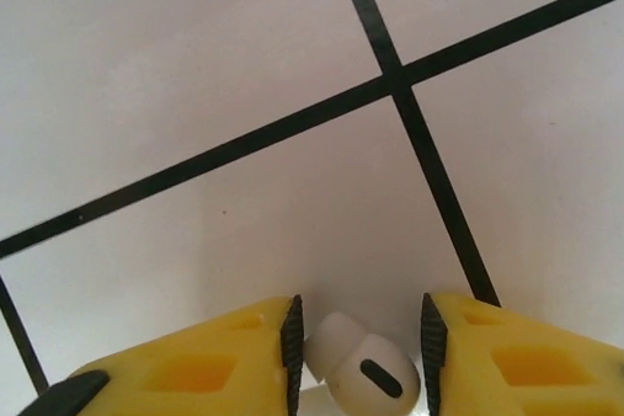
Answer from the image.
Question: to reach the white stemmed earbud the gripper should move how much each direction in its frame
Answer: Right by 0.002 m, down by 0.004 m, back by 0.009 m

